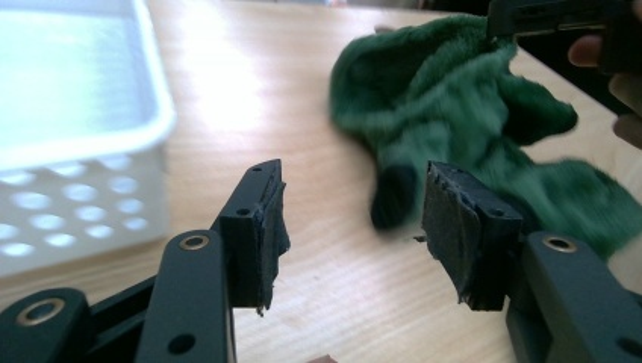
viewer distance to the cloth at (455,129)	22.9cm.
relative depth pixel (162,41) wrt pixel (103,118)	8.4cm.
pixel (409,294) camera distance	19.2cm.
